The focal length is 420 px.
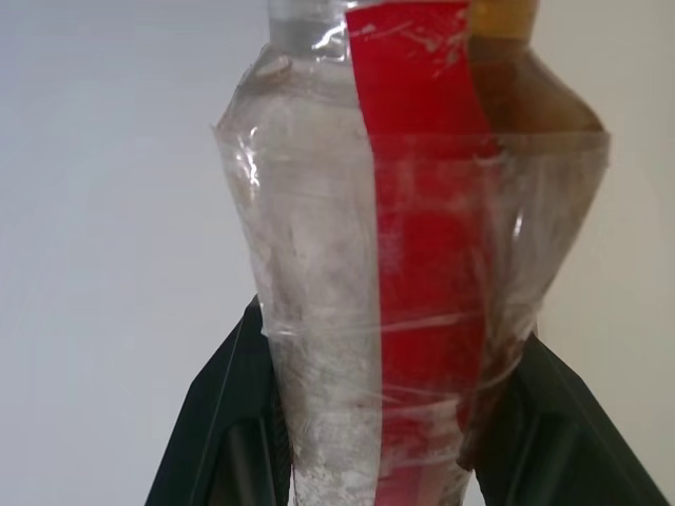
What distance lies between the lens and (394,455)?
0.07 meters

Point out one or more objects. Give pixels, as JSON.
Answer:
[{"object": "red label strip", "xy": [422, 265]}]

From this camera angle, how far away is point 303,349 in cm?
6.4

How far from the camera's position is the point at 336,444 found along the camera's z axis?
0.07 metres

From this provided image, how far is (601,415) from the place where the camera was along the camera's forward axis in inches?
2.71

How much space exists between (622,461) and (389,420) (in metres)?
0.04

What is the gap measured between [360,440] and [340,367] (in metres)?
0.01

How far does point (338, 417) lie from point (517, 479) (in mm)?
31

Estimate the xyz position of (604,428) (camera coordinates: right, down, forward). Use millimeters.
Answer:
(42, 27, 66)

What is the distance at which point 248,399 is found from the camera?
0.208 feet

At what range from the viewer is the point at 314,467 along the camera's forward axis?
2.85 inches

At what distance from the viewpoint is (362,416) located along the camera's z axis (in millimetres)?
65

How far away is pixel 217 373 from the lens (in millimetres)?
68

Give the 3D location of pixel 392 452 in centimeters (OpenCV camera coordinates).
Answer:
(0.9, 3.1, 6.7)
